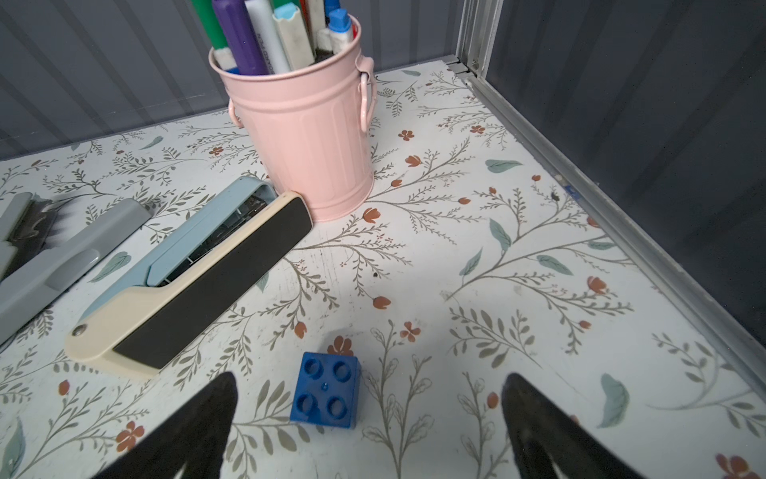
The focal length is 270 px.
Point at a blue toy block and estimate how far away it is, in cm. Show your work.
Pixel: (325, 396)
Edge pixels: (296, 385), (358, 393)
Size in the image = sqrt((358 - 296)^2 + (393 - 385)^2) = 63 px
Real size: about 3.4 cm
Distance = focal length * real size / size in the image = 270 * 3.4 / 63 = 14.6 cm
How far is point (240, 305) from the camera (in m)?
0.194
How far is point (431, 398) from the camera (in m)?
0.153
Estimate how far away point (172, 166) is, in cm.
29.3
